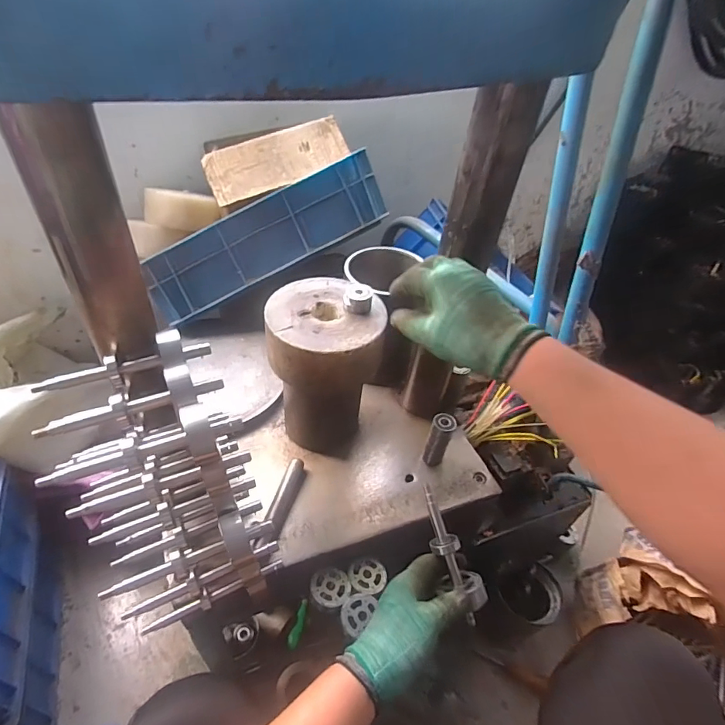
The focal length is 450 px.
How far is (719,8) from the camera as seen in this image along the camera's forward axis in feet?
3.985

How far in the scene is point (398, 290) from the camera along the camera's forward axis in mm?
488

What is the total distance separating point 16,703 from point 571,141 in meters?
1.114

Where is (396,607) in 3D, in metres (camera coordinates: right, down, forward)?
(0.030, 0.241, 0.425)

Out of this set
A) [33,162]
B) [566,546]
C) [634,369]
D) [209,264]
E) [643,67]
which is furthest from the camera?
[634,369]

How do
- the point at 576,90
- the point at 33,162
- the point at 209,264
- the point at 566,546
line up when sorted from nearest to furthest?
1. the point at 33,162
2. the point at 576,90
3. the point at 209,264
4. the point at 566,546

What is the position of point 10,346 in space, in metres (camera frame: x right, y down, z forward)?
(-0.723, -0.030, 0.868)

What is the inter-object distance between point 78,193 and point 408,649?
1.543ft

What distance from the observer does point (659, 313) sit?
1.433 meters

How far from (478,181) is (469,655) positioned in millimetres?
816

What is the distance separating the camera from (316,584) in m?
0.554

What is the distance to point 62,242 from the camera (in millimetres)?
360

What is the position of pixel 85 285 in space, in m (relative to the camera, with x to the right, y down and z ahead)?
(-0.245, -0.066, 0.382)

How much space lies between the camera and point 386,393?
0.757 metres

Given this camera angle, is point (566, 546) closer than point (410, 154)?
Yes

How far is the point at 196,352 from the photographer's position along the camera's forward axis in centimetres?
44.3

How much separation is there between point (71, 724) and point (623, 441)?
38.53 inches

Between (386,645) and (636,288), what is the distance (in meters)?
1.450

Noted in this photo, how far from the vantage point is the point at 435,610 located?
43.0cm

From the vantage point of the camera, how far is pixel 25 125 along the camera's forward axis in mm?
300

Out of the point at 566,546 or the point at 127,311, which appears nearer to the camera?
the point at 127,311

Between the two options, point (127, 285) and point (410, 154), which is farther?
point (410, 154)

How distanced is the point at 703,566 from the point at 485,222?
1.197 feet
